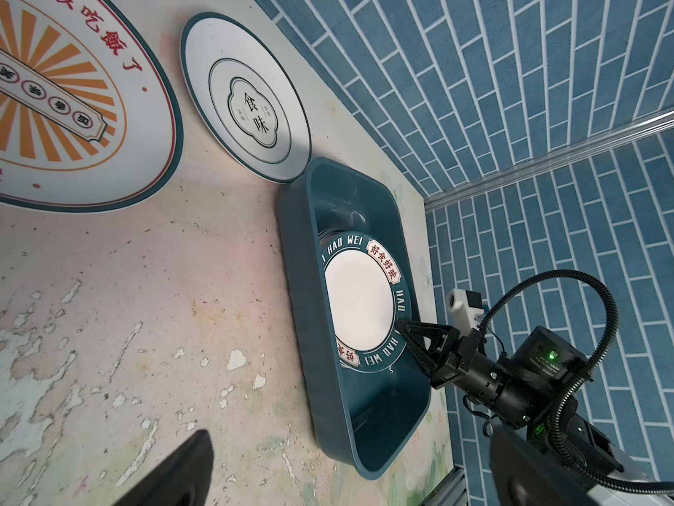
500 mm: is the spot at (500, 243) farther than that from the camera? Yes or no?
Yes

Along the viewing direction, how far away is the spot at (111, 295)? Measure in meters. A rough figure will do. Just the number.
0.22

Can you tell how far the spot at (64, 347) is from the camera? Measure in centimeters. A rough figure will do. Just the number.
19

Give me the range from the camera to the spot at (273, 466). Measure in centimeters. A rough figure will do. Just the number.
28

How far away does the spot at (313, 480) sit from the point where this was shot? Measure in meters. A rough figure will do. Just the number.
0.32

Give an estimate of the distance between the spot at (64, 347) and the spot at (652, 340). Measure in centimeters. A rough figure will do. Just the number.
93

